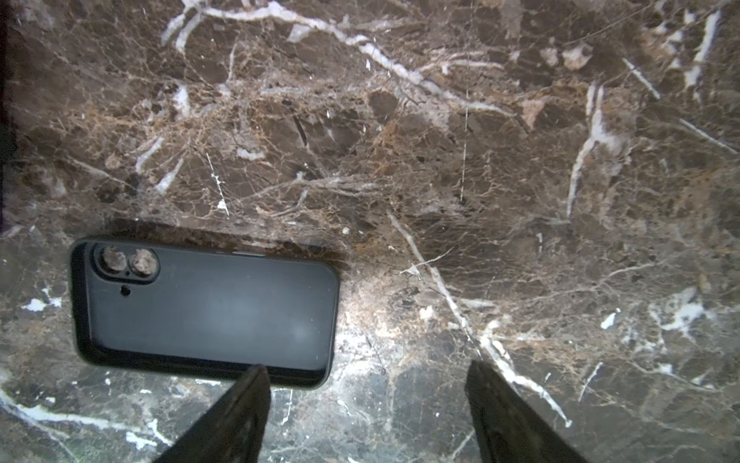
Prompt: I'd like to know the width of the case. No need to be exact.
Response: Just about 74 millimeters.

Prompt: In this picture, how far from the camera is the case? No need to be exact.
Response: It's roughly 157 millimeters from the lens.

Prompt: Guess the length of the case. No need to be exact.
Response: around 154 millimeters

